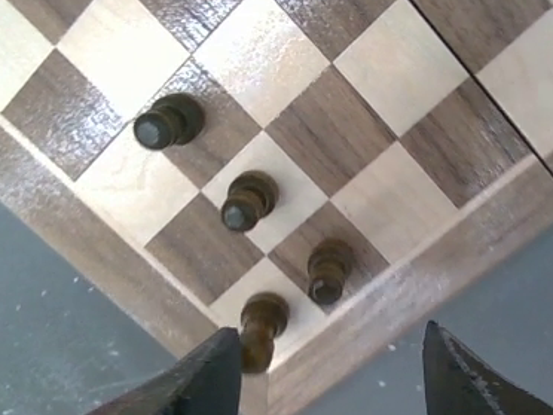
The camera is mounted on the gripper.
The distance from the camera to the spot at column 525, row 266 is 21.2 cm.
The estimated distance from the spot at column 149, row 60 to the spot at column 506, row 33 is 10.7 cm.
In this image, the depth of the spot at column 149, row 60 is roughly 18.8 cm.
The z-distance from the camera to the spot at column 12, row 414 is 27.0 cm.
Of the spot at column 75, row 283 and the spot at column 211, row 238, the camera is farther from the spot at column 75, row 283.
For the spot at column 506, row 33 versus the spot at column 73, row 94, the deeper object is the spot at column 73, row 94.
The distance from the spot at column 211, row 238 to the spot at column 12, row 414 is 14.5 cm.
